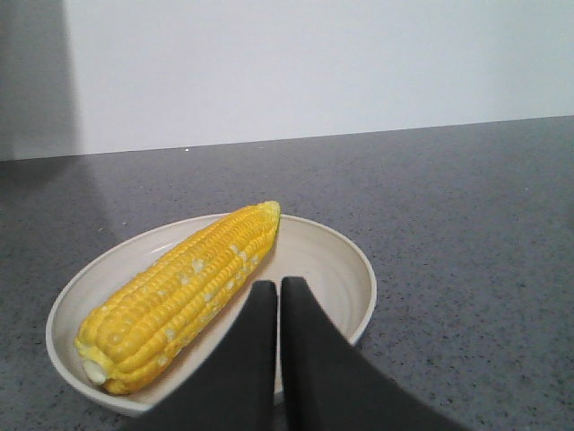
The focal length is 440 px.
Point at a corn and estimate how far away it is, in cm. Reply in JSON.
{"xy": [130, 337], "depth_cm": 21.8}
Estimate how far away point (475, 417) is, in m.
0.207
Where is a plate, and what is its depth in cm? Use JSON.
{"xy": [309, 250], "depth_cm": 32.3}
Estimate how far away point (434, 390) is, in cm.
22.3
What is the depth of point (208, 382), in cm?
7.2
